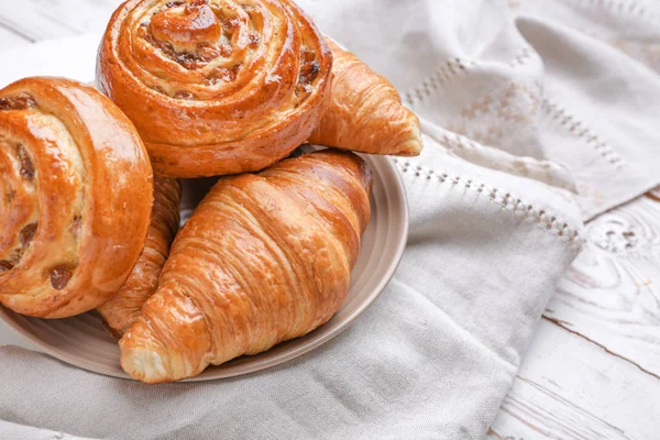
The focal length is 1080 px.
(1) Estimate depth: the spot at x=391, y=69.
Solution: 65.3 cm.
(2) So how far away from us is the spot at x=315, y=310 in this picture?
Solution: 45.1 cm.
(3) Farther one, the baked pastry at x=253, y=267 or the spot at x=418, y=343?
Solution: The spot at x=418, y=343.
